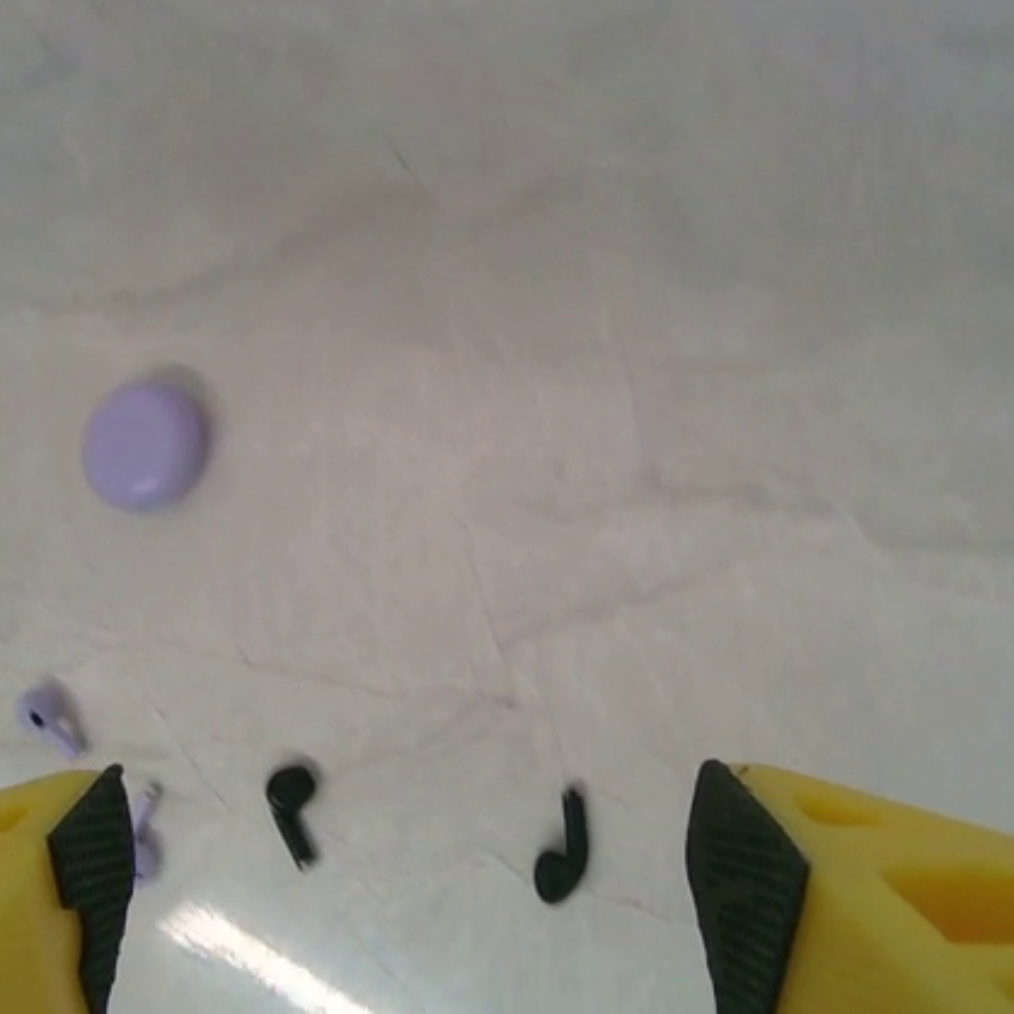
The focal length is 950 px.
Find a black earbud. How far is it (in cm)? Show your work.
Location: (557, 872)
Edges: (546, 900), (585, 806)
Apparent span = √((585 − 546)² + (900 − 806)²) = 102 px
Actual span ≈ 3.0 cm
Depth = focal length × actual span ÷ apparent span = 950 × 3.0 ÷ 102 = 27.9 cm
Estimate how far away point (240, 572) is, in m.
0.346
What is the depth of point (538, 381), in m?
0.318
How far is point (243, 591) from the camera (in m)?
0.343
